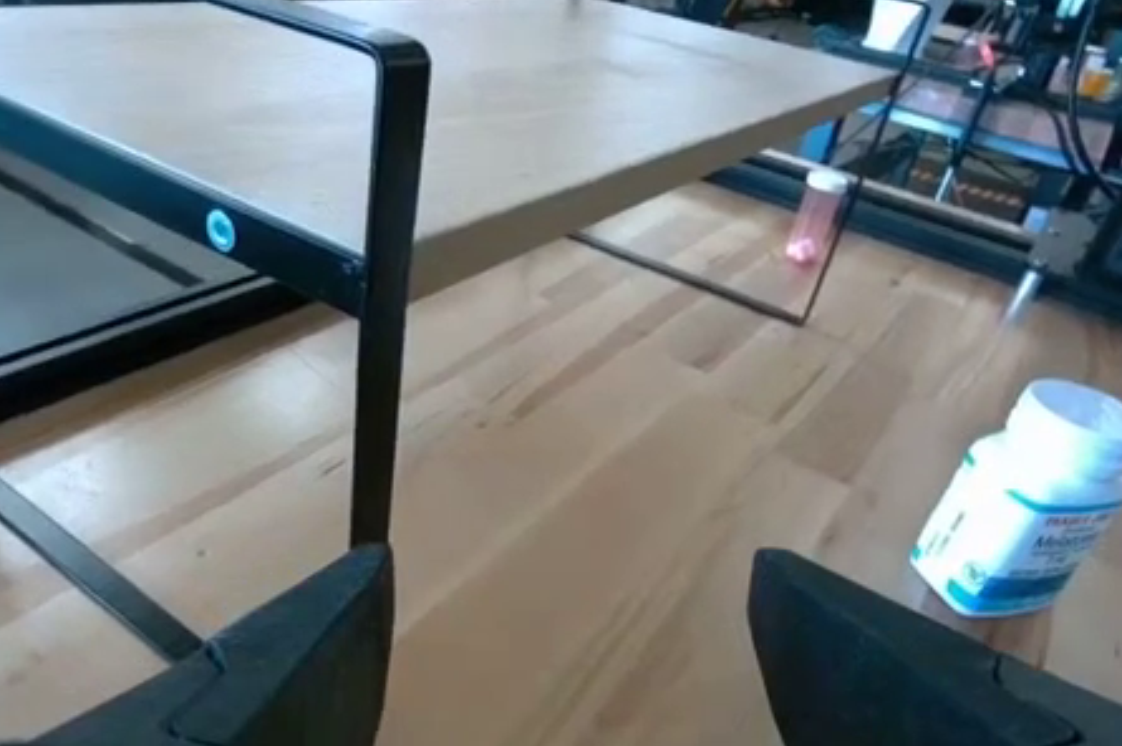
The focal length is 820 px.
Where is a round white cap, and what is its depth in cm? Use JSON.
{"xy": [825, 177], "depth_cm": 58.4}
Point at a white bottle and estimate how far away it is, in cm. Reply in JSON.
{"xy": [1040, 492], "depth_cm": 27.0}
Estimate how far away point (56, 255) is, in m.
2.175
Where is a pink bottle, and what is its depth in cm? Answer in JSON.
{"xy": [815, 225], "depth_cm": 58.6}
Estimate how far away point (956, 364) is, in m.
0.483
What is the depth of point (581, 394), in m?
0.391
